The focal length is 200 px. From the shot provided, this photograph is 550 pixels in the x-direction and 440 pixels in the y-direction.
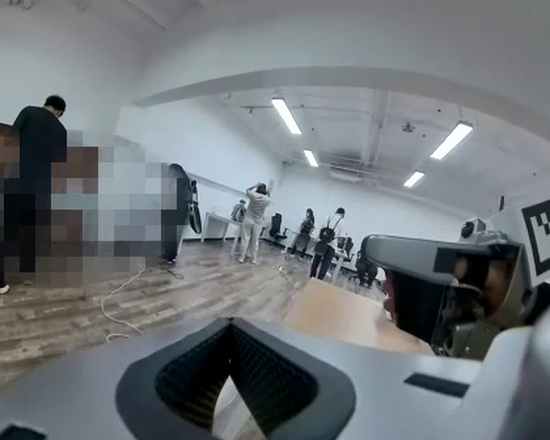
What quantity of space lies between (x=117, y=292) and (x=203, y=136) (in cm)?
298.2

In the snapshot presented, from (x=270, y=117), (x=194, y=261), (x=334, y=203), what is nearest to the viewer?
(x=194, y=261)

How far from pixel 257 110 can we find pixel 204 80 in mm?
2573

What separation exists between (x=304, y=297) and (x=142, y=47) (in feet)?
10.983

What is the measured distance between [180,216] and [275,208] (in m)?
4.293

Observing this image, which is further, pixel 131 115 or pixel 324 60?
pixel 131 115

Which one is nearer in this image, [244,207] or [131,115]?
[131,115]

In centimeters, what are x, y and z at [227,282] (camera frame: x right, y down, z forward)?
(-66.2, 89.9, 267.6)

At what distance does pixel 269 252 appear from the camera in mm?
5562

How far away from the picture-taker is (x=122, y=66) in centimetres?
159.2

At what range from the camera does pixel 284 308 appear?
249.8 cm

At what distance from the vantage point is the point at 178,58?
150.9 cm

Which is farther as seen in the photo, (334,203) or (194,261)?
(334,203)

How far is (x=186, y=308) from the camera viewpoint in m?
1.715

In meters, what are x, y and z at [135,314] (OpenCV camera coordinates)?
(-1.143, 0.824, 1.288)

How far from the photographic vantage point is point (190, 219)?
103.89 inches

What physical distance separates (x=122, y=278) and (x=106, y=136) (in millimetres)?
1772

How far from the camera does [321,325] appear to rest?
2.860 feet

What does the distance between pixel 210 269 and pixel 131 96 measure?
2743 mm

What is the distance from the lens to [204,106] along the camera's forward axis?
3.129m

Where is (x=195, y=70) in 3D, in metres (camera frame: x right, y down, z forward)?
(-0.639, -1.361, 1.414)

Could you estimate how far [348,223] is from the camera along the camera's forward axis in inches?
234.69

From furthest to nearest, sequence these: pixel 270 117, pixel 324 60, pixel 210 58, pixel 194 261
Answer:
1. pixel 270 117
2. pixel 194 261
3. pixel 210 58
4. pixel 324 60
